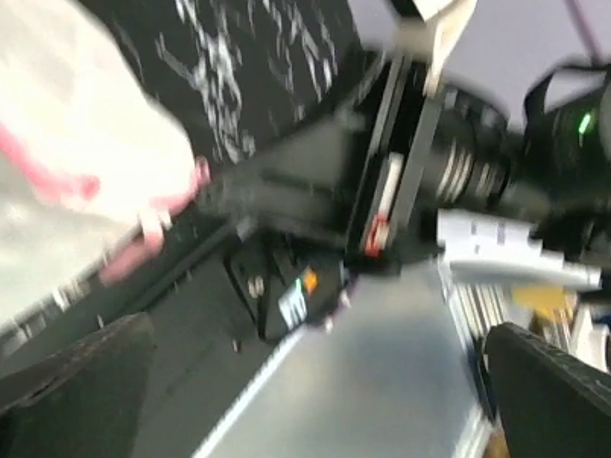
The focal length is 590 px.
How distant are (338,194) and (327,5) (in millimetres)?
412

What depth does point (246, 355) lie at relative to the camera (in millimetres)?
515

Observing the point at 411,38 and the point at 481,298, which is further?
the point at 481,298

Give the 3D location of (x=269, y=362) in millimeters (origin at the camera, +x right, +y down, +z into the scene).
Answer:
(-32, 122, 539)

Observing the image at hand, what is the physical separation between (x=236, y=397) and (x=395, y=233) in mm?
269

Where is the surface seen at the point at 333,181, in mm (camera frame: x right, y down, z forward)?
(15, -24, 304)

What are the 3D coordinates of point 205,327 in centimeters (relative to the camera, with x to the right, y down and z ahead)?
(-8.0, 8.0, 48.0)

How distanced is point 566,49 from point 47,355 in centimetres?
61.0

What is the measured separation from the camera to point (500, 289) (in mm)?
1028

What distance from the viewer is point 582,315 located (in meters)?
1.312

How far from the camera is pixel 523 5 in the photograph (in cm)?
65.9

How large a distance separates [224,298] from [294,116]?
0.204 m

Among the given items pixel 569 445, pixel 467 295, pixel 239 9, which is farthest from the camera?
pixel 467 295

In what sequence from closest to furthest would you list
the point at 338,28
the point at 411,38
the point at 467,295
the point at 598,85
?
the point at 598,85
the point at 411,38
the point at 338,28
the point at 467,295

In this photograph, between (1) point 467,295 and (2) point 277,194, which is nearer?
(2) point 277,194

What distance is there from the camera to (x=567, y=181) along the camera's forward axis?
284mm

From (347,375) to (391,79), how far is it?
0.425m

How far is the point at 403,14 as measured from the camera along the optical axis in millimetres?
303

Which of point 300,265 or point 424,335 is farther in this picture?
point 424,335

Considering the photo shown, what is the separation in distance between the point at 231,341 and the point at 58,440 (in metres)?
0.410

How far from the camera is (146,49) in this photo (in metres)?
0.454

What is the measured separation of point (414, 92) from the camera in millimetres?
285

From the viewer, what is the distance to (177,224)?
473 millimetres
